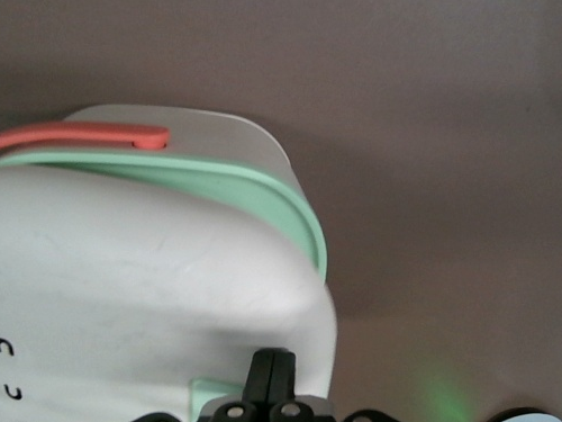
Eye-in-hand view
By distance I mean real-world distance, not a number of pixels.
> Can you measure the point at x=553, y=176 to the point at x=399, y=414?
33.0 cm
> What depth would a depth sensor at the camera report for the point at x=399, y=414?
52.1 cm
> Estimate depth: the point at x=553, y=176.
39.9 cm
